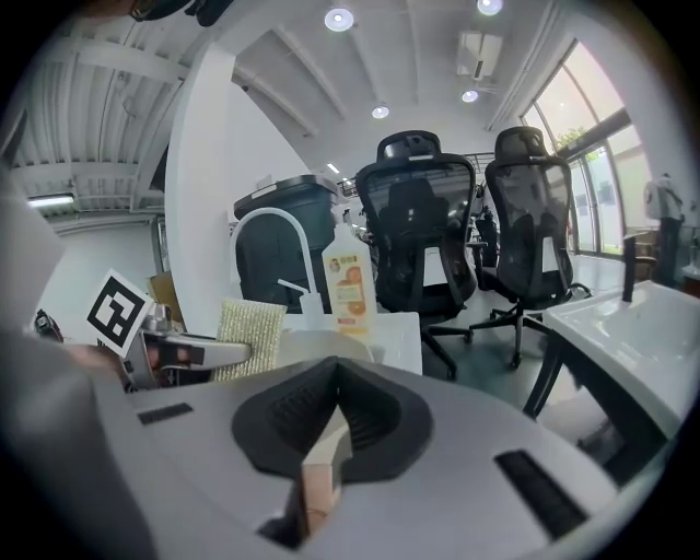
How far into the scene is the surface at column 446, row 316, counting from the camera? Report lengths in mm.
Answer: About 678 mm.
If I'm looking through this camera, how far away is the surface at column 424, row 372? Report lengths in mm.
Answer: About 778 mm.
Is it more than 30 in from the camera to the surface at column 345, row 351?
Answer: no
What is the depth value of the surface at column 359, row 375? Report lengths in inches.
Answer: The camera is 3.2 in from the surface at column 359, row 375.
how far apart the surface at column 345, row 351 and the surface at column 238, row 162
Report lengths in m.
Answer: ~2.320 m
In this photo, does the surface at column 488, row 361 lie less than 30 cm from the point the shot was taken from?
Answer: no
